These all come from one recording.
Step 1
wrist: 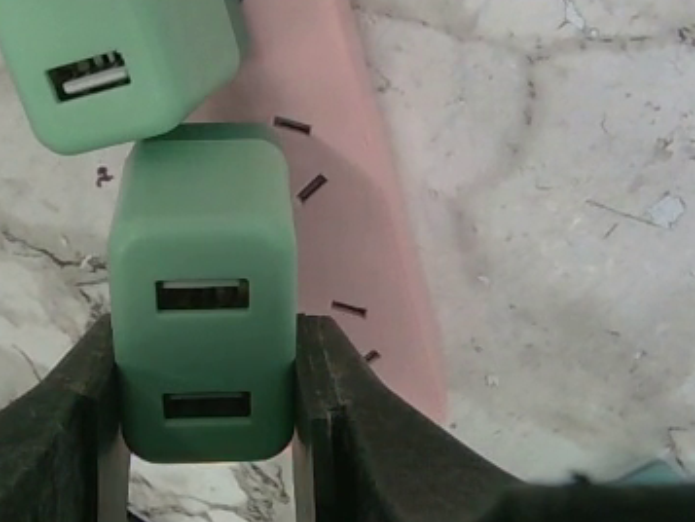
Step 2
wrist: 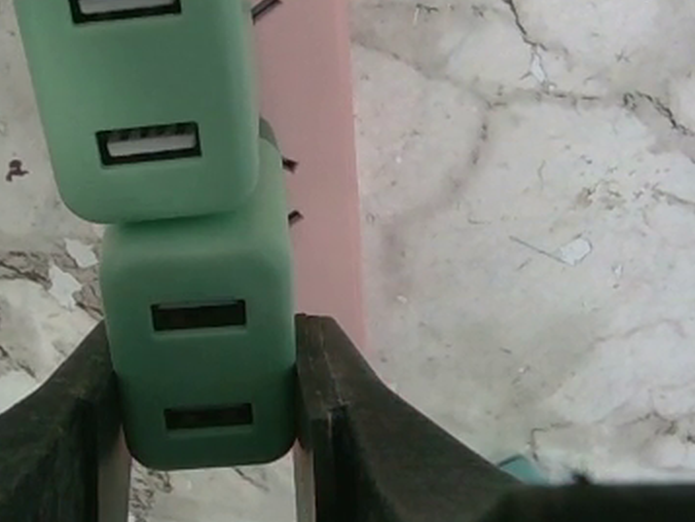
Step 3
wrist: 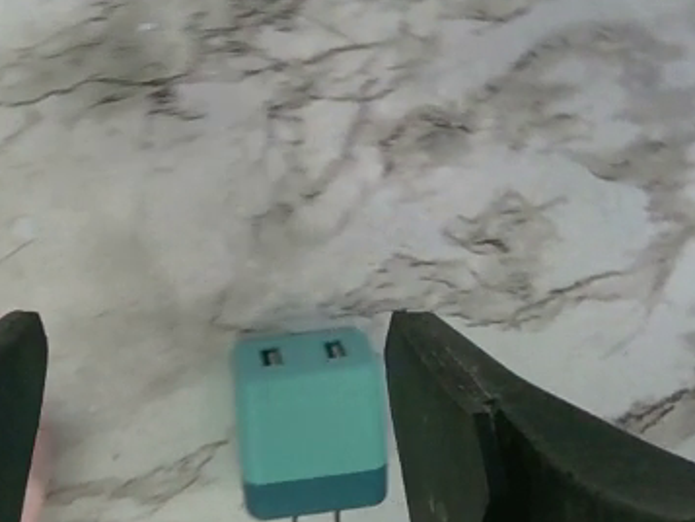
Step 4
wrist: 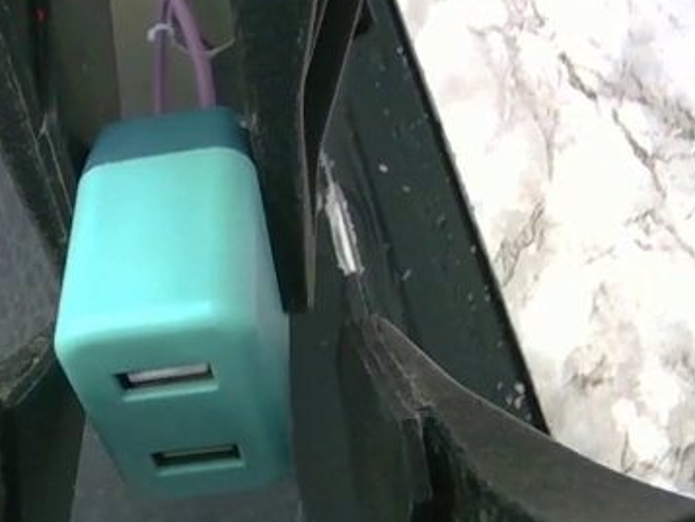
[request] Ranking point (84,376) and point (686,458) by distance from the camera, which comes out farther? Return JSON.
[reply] {"answer": "point (686,458)"}
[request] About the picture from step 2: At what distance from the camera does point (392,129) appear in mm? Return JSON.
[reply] {"answer_mm": 185}
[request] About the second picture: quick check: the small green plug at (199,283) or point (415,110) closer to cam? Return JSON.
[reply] {"answer": "small green plug at (199,283)"}
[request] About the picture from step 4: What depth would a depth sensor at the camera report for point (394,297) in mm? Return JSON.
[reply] {"answer_mm": 423}
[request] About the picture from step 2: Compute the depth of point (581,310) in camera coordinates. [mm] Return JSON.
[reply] {"answer_mm": 220}
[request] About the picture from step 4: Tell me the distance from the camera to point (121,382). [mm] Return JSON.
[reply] {"answer_mm": 106}
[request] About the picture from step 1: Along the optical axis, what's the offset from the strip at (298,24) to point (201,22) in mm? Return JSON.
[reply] {"answer_mm": -29}
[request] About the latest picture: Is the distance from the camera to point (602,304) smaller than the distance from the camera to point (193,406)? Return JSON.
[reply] {"answer": false}
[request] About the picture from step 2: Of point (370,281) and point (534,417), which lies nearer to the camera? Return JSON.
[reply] {"answer": "point (370,281)"}
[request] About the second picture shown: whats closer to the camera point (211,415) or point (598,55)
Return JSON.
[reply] {"answer": "point (211,415)"}
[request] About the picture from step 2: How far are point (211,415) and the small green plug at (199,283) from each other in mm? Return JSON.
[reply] {"answer_mm": 23}
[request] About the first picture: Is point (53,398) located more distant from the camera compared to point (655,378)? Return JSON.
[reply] {"answer": false}
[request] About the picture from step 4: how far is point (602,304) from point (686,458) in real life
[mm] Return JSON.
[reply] {"answer_mm": 68}
